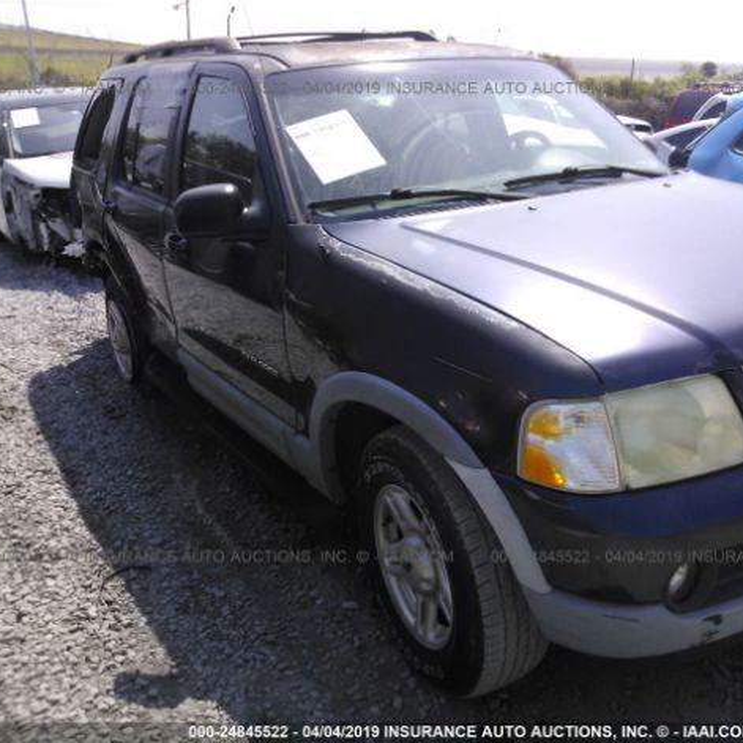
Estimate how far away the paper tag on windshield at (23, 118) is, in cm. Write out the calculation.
Opposite edges: (10, 119), (38, 115)
Actual span ≈ 31.4 cm
Span in pixels = √((38 − 10)² + (119 − 115)²) = 28 px
Focal length ≈ 790 px
Depth = focal length × actual span ÷ span in pixels = 790 × 31.4 ÷ 28 = 885.9 cm
